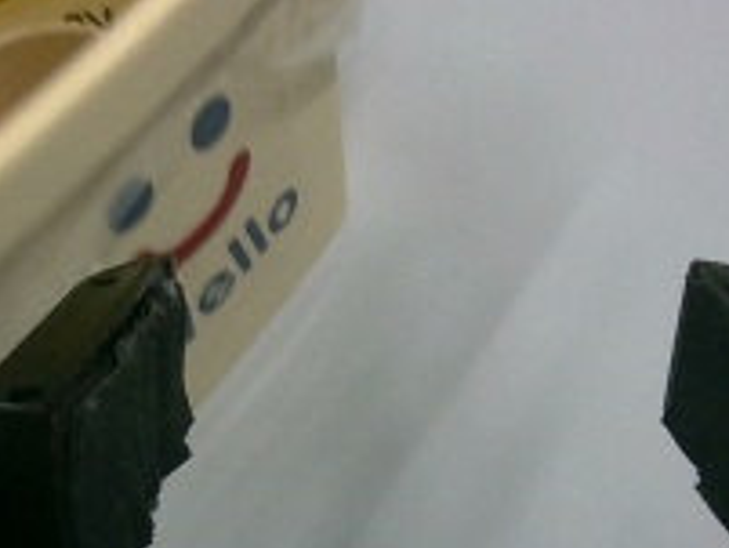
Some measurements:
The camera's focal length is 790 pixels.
For this image, determine the depth of point 408,295. No need to be exact. Reply in plain English. Answer: Approximately 28 cm.
State how much farther from the camera point 658,52 is than point 99,509. No need to be exact. Reply in plain English. Answer: 25 cm more distance.
Please tell me the depth of point 437,462 as seen from the camera. No need to be exact. Reply in plain English. Answer: 25 cm.
quick q: point 476,404 under 20 cm from the cam? Answer: No.
